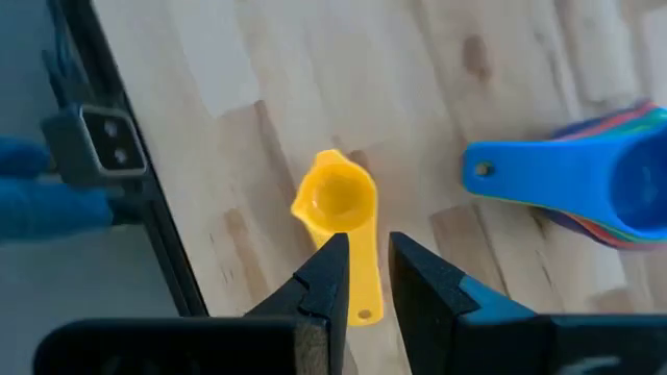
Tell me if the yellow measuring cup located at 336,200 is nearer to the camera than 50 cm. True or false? true
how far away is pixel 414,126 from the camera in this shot 25.2 cm
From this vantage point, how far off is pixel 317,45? 24.7 cm
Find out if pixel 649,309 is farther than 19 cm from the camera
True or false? true
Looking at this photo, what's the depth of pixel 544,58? 24.8 cm
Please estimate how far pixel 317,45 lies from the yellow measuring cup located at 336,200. 11.5 cm
